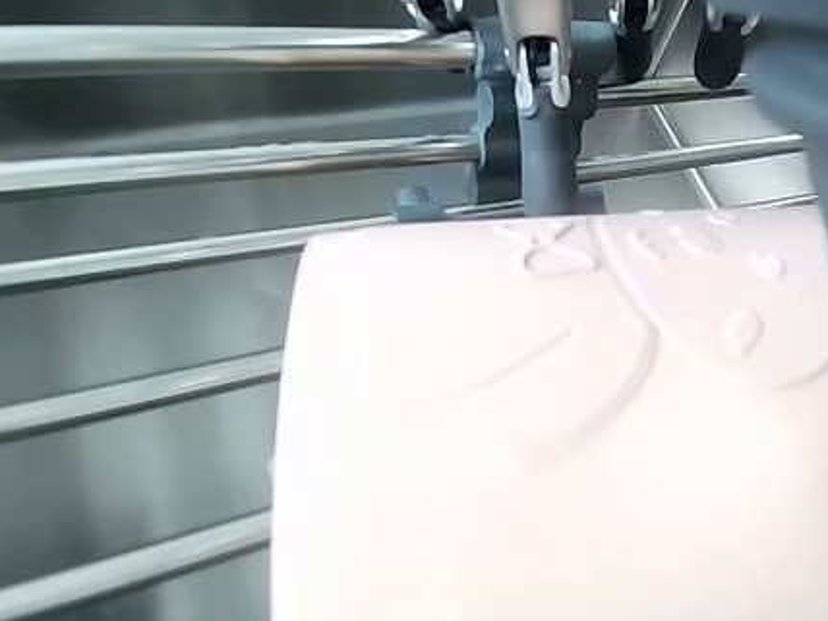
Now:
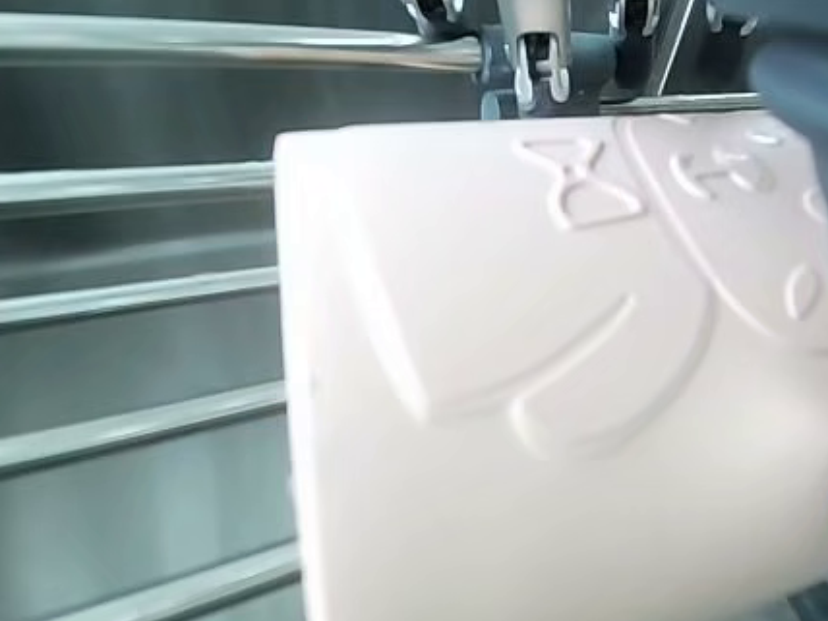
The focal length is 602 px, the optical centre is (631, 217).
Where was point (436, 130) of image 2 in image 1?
[412, 247]
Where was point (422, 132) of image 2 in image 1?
[398, 251]
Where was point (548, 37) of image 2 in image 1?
[549, 41]
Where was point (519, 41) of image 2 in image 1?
[519, 45]
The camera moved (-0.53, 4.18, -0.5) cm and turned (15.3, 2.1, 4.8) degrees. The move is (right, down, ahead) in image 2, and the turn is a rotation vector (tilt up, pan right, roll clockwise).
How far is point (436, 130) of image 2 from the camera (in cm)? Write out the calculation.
Match in image 1: (412, 247)
Lens distortion: small
Without the rotation = (412, 247) rotated by (-15.3, -2.1, -4.8) degrees = (384, 437)
Parallax in y = 437 − 130 = 307 px
Pixels from centre = 437 − 217 = 220 px
Depth = (focal length × move down − pixels from centre × move ahead) ÷ parallax = (602 × 4.18 − 220 × (-0.5)) ÷ 307 = (2516.36 − (-110)) ÷ 307 = 2626.36 ÷ 307 = 8.6 cm
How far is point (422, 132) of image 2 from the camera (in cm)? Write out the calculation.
Match in image 1: (398, 251)
Lens distortion: small
Without the rotation = (398, 251) rotated by (-15.3, -2.1, -4.8) degrees = (369, 443)
Parallax in y = 443 − 132 = 311 px
Pixels from centre = 443 − 217 = 226 px
Depth = (focal length × move down − pixels from centre × move ahead) ÷ parallax = (602 × 4.18 − 226 × (-0.5)) ÷ 311 = (2516.36 − (-113)) ÷ 311 = 2629.36 ÷ 311 = 8.5 cm
